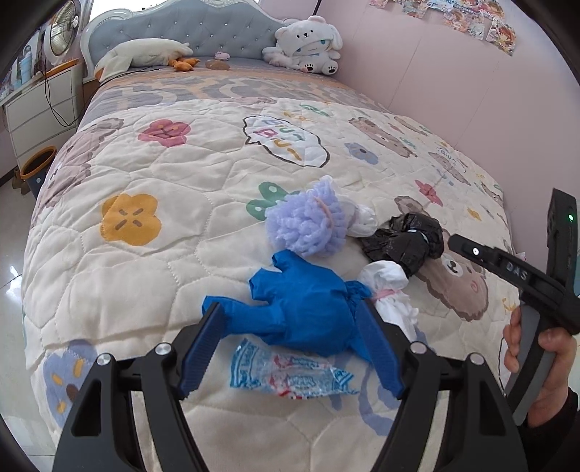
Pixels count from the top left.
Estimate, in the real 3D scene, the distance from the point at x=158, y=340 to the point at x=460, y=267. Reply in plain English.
The vector from the point at x=158, y=340 to the point at x=460, y=267 has a length of 38.2 centimetres.

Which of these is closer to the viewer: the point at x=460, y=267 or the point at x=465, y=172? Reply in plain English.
Checking the point at x=460, y=267 against the point at x=465, y=172, the one with less depth is the point at x=460, y=267.

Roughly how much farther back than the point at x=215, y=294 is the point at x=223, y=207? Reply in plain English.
Taking the point at x=215, y=294 as the reference, the point at x=223, y=207 is farther away by 6.4 centimetres.

